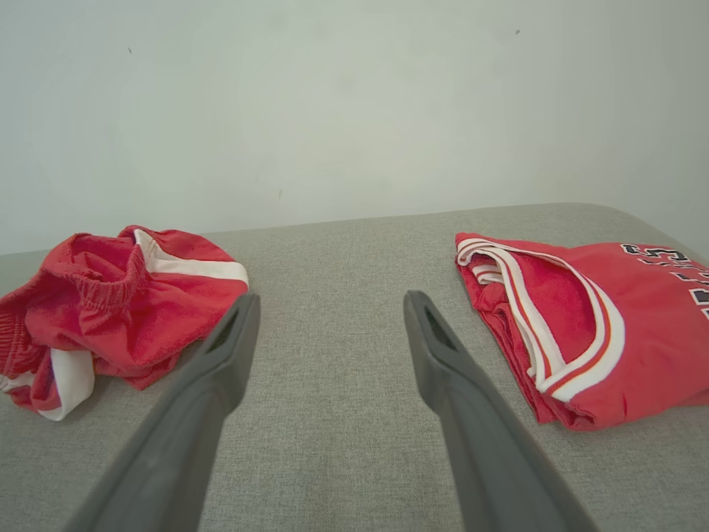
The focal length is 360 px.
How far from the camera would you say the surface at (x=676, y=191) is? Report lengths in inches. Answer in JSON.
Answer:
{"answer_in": 23.9}
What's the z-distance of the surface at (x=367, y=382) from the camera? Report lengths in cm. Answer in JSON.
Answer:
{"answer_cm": 23.1}
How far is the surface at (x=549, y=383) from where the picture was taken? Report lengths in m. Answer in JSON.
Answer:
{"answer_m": 0.189}
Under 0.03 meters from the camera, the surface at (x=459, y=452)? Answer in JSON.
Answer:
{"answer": false}
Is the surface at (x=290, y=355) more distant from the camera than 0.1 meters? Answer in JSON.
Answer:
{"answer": true}
